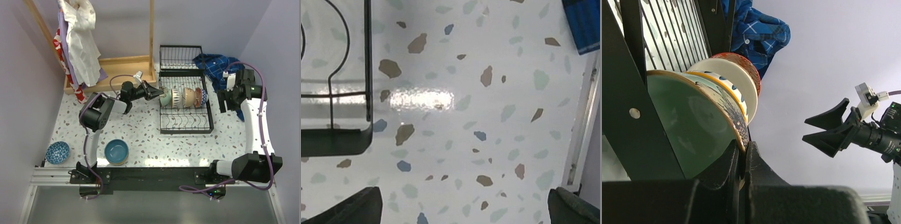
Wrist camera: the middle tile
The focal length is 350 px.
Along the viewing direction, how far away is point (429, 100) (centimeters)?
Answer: 34.5 centimeters
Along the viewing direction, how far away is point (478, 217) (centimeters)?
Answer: 39.9 centimeters
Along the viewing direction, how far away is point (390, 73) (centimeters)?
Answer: 33.1 centimeters
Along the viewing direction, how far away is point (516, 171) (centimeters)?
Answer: 38.9 centimeters
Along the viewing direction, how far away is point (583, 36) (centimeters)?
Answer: 33.6 centimeters
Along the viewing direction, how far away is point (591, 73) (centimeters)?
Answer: 37.9 centimeters
